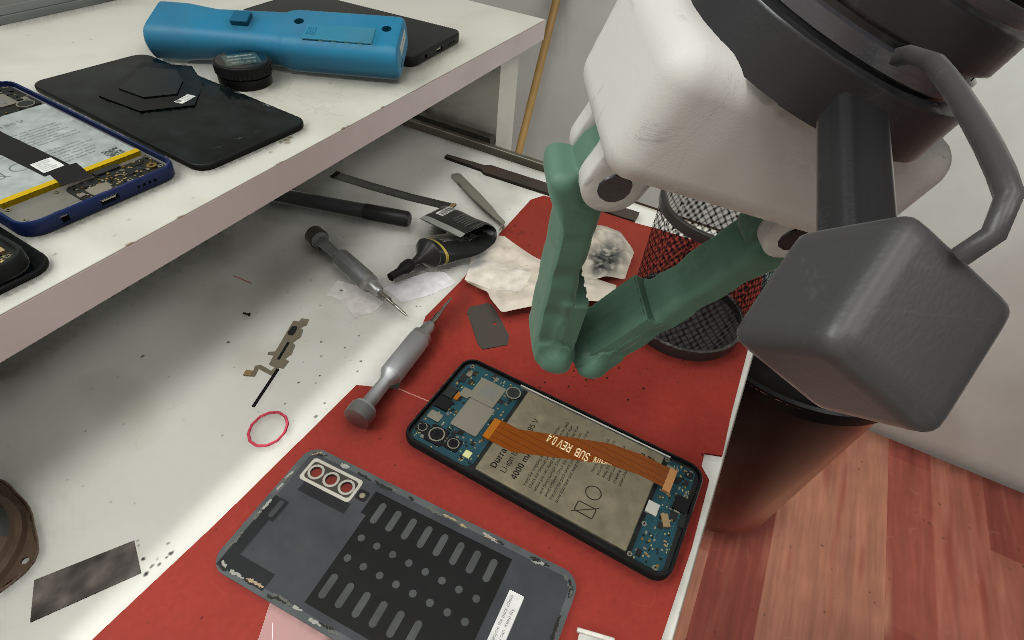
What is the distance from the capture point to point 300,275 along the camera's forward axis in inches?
15.86

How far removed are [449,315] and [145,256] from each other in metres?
0.182

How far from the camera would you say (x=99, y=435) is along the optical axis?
29.8cm

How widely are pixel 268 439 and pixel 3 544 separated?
114 mm

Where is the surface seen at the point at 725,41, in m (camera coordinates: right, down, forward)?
(0.044, -0.058, 0.115)

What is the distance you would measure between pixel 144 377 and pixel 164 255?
0.351 feet

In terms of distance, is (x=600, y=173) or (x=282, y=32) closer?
(x=600, y=173)

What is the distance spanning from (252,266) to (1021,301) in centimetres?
113.5

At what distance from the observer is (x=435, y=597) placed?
9.86 inches

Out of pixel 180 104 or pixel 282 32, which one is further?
pixel 282 32

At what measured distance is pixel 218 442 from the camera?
30.1 centimetres

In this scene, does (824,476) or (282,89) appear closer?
(282,89)

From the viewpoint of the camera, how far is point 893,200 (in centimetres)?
9.8

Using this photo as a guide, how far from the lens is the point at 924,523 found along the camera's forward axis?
3.408ft

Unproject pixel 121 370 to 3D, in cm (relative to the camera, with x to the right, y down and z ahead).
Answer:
(-23.2, 3.0, 32.9)

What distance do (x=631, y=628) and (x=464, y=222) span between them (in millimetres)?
296

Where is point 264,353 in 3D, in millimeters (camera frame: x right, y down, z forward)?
(-155, 21, 348)

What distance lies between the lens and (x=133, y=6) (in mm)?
459

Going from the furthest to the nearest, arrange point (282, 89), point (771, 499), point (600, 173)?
point (771, 499), point (282, 89), point (600, 173)

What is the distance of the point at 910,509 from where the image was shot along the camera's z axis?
41.64 inches

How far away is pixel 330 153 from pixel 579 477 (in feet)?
0.778

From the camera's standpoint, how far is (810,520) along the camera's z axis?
1024mm

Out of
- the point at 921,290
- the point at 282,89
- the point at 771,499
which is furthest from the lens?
the point at 771,499
